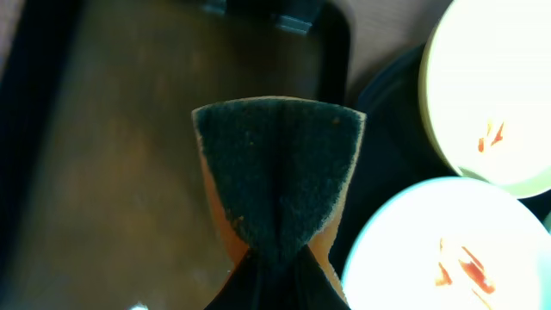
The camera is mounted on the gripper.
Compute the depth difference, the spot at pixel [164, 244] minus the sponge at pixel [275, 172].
The spot at pixel [164, 244] is 3.8 inches farther back.
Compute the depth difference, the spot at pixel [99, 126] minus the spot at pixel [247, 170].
The spot at pixel [99, 126] is 3.7 inches farther back.
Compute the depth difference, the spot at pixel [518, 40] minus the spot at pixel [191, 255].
The spot at pixel [518, 40] is 2.5 inches farther back.
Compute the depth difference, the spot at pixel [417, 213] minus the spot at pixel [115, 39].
The spot at pixel [417, 213] is 1.4 inches farther back.
